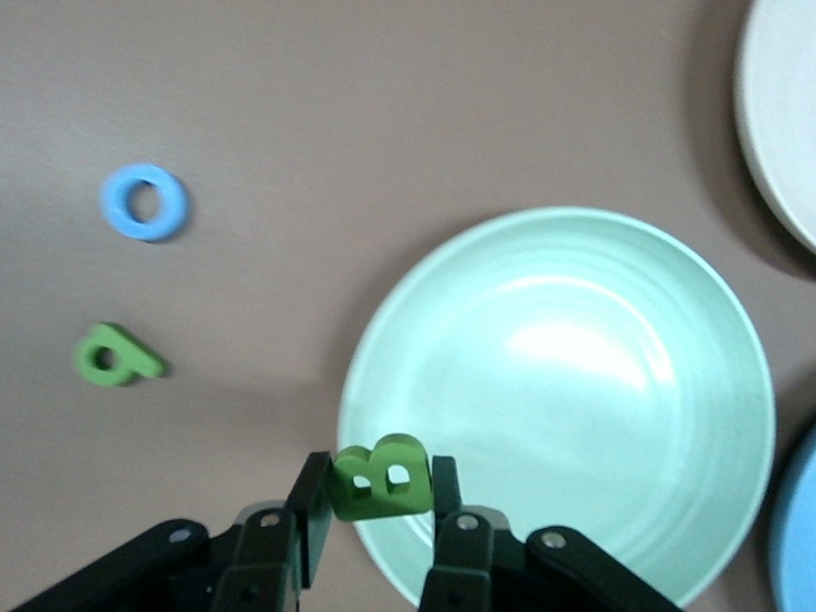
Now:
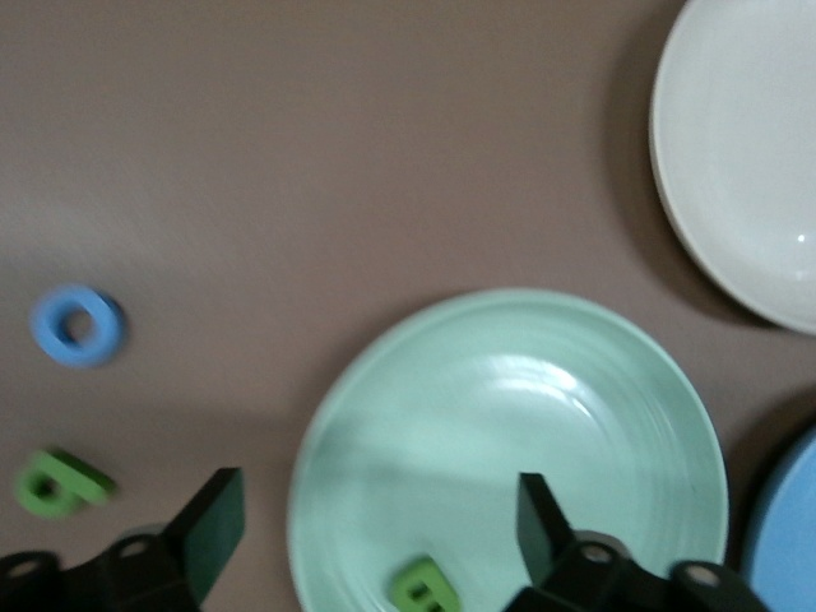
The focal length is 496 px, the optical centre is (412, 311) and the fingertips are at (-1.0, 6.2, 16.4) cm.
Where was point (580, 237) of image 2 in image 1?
[652, 170]
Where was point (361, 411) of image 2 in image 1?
[416, 314]
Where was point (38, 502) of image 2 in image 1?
[96, 370]
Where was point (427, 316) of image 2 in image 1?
[493, 224]
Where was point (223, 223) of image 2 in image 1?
[296, 120]
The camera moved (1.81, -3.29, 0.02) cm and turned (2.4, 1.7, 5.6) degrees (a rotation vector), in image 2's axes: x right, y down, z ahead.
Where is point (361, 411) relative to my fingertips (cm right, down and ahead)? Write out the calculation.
Match in image 1: (416, 314)
Lens distortion: small
Without the rotation = (416, 314) rotated by (-2.4, -1.7, -5.6) degrees = (403, 335)
Shift in y = 335 - 411 = -76 px
Pixels from centre = 335 - 311 = 24 px
Depth = (focal length * move down - pixels from centre * move ahead) / shift = (496 * (-3.29) - 24 * 0.02) / (-76) = (-1631.84 - 0.48) / (-76) = -1632.32 / (-76) = 21.5 cm
Right of the camera = (x - centre x) * depth / focal length = (361 - 412) * 21.5 / 496 = -2.2 cm
Down from the camera = (y - centre y) * depth / focal length = (411 - 311) * 21.5 / 496 = 4.3 cm
From the fingertips = (right, down, depth) - fingertips = (-2.2, 4.3, 21.5) - (-1.0, 6.2, 16.4) = (-1.2, -1.9, 5.1) cm
Between the fingers? no
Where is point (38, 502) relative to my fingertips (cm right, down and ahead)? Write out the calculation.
Match in image 1: (96, 370)
Lens distortion: small
Without the rotation = (96, 370) rotated by (-2.4, -1.7, -5.6) degrees = (81, 425)
Shift in y = 425 - 502 = -77 px
Pixels from centre = 425 - 311 = 114 px
Depth = (focal length * move down - pixels from centre * move ahead) / shift = (496 * (-3.29) - 114 * 0.02) / (-77) = (-1631.84 - 2.28) / (-77) = -1634.12 / (-77) = 21.2 cm
Right of the camera ≈ -16.2 cm
Down from the camera ≈ 8.3 cm
From the fingertips = (right, down, depth) - fingertips = (-16.2, 8.3, 21.2) - (-1.0, 6.2, 16.4) = (-15.2, 2.1, 4.8) cm
Between the fingers? no
